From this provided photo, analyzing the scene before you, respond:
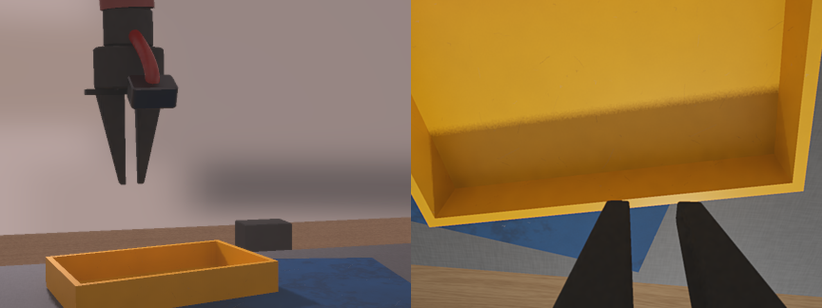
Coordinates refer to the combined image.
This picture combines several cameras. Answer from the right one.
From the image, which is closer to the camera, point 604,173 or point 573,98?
point 573,98

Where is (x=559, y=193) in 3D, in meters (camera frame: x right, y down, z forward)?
(-0.036, 0.025, 0.231)

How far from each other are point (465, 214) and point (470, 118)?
0.059 metres

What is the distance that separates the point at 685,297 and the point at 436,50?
1324 mm

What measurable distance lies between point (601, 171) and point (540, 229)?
73 millimetres

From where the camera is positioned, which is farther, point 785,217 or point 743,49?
point 785,217

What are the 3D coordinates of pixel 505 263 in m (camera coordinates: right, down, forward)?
(-0.090, 0.089, 0.300)

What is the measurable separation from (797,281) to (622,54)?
23.3 centimetres

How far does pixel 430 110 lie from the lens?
22.4 centimetres

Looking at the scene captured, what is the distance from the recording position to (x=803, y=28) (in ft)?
0.555

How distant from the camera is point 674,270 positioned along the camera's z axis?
297 millimetres

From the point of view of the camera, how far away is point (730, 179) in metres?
0.217

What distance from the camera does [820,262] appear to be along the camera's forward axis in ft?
0.939

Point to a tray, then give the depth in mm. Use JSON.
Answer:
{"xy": [585, 100], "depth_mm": 218}

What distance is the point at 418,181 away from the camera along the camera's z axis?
217 millimetres

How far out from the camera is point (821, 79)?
21.1 cm

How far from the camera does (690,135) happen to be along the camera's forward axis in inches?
8.94

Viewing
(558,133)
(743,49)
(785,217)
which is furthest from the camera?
(785,217)
